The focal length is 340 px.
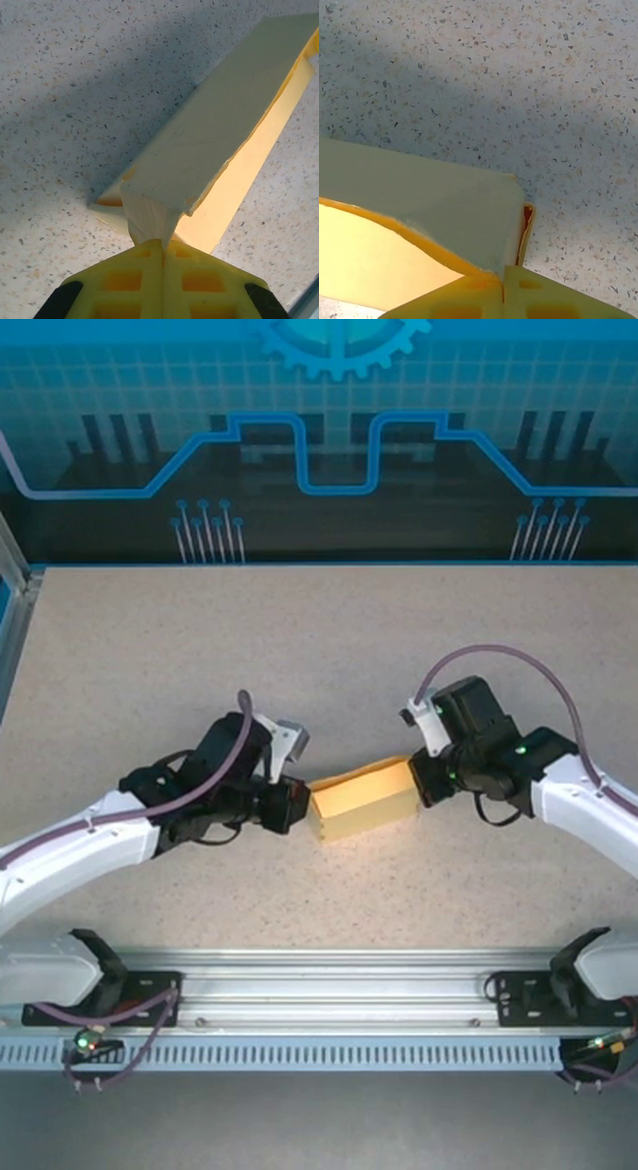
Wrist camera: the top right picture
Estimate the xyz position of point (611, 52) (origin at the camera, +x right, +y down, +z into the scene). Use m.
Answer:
(0.085, -0.069, 0.212)

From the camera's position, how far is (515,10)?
0.225m

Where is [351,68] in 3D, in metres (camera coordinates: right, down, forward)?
(-0.087, -0.063, 0.237)

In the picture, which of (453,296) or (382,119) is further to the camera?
(382,119)

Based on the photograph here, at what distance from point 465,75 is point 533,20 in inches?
2.30

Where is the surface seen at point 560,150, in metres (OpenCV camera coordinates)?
(0.051, -0.006, 0.208)

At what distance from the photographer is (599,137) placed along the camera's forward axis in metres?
0.206

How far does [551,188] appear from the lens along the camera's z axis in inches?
8.10

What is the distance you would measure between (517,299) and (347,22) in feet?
0.771

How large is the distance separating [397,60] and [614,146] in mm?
153

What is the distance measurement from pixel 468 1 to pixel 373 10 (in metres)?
0.068

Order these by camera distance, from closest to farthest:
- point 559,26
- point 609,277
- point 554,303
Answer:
point 554,303 < point 609,277 < point 559,26

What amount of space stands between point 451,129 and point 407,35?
0.244ft

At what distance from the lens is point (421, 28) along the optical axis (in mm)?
234

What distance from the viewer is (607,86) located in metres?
0.209

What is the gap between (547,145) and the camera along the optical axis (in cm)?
21.0

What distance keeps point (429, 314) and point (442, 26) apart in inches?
8.02

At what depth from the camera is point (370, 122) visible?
0.752ft

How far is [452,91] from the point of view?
0.735 ft

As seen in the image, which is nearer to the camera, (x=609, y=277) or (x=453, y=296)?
(x=453, y=296)

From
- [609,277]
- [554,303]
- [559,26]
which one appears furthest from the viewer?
[559,26]

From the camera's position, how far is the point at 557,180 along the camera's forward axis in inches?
8.10

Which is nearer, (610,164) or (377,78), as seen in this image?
(610,164)
